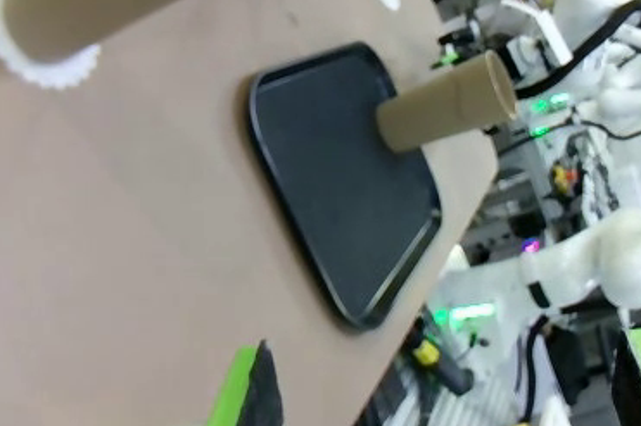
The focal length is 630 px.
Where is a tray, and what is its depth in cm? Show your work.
Location: (339, 188)
Edges: (301, 63), (399, 291)
Apparent size = sqrt((399 - 301)^2 + (291 - 63)^2) = 248 px
Real size ≈ 26.1 cm
Depth = focal length * real size / apparent size = 630 * 26.1 / 248 = 66.3 cm
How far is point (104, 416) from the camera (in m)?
0.305
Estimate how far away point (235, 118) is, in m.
0.522
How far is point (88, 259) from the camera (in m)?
0.338
